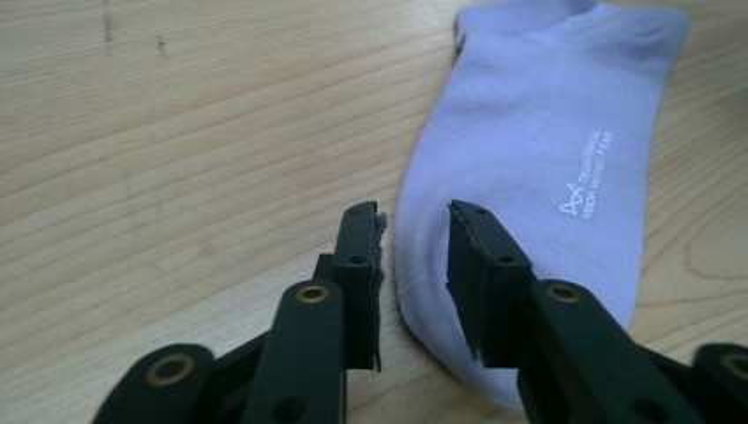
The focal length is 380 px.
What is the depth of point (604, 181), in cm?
12.4
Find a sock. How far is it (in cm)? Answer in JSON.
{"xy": [533, 147], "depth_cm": 13.1}
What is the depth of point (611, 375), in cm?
5.1
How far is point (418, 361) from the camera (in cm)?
10.9
